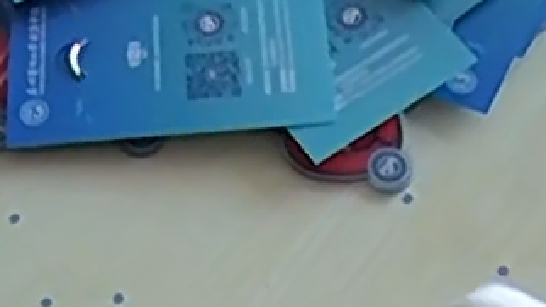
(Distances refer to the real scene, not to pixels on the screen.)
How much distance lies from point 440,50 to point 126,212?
147 millimetres

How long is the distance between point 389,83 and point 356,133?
2.5cm

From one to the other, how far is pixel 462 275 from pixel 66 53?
187 mm

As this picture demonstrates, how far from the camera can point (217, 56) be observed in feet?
1.523

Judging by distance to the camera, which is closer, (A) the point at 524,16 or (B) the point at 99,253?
(B) the point at 99,253

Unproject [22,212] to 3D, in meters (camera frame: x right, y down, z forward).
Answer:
(-0.100, 0.024, 0.435)

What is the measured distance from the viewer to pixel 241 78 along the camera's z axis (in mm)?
459

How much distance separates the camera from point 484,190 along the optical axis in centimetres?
45.2

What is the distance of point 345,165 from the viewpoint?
1.470 ft

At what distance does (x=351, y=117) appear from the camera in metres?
0.451

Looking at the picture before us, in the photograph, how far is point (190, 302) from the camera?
41.6 cm

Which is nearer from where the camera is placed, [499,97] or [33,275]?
[33,275]

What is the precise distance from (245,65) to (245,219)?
2.69 inches

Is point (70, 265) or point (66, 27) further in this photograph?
point (66, 27)

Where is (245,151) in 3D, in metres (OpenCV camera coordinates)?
(-0.011, -0.001, 0.449)

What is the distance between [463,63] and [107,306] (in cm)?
17.9

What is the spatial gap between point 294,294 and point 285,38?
4.50 inches

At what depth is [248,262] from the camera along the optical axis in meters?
0.425

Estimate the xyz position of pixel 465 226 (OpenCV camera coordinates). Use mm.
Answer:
(75, 29, 439)

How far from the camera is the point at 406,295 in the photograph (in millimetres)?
414

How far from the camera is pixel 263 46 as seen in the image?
467 millimetres
